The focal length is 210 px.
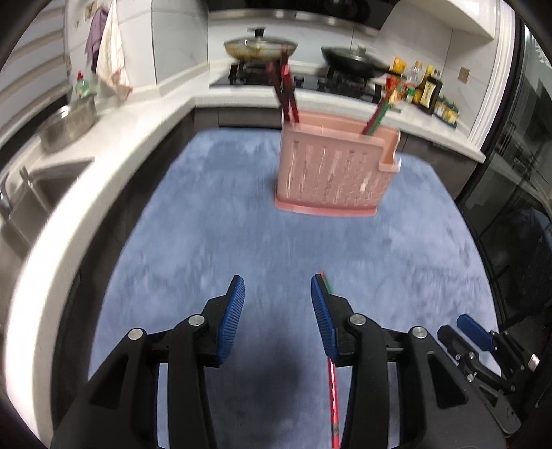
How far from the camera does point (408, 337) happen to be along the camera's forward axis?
6.3 centimetres

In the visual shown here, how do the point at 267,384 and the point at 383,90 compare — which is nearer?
the point at 267,384

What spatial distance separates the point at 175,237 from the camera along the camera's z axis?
0.975 ft

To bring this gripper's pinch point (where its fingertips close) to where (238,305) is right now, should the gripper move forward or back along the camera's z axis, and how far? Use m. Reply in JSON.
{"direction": "back", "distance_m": 0.027}

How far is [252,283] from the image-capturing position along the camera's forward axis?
26.4 centimetres

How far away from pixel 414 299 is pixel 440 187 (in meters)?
0.37

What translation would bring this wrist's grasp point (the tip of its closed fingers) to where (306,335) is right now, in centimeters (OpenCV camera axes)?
(3.6, 9.6, 9.5)

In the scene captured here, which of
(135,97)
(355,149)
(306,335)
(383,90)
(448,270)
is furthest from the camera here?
(383,90)

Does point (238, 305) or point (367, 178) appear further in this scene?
point (367, 178)

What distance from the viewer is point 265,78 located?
718 mm

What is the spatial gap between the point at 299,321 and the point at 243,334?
0.227 feet

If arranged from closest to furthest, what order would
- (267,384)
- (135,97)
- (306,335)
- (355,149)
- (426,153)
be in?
(267,384)
(306,335)
(355,149)
(135,97)
(426,153)

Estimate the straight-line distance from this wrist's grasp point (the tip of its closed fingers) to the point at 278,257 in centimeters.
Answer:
16.0

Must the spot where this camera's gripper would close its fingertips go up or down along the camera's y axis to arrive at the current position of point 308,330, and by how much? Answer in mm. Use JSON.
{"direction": "down", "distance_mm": 91}

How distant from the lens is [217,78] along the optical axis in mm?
742

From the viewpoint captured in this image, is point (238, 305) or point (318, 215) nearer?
point (238, 305)

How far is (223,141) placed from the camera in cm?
47.0

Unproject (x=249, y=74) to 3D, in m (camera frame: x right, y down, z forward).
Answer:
(-0.112, -0.628, 0.729)

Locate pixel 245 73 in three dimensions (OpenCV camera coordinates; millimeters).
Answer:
(-133, -638, 731)

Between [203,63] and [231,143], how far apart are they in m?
0.81

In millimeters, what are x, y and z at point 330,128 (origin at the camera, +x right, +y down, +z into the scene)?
(82, -145, 291)

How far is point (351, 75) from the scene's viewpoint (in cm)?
70.5

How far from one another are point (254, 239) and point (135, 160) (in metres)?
0.30

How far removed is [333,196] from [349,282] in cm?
13.2

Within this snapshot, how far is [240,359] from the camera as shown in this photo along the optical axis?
0.20m

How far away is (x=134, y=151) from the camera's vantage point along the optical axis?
13.55 inches

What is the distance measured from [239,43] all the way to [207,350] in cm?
90.9
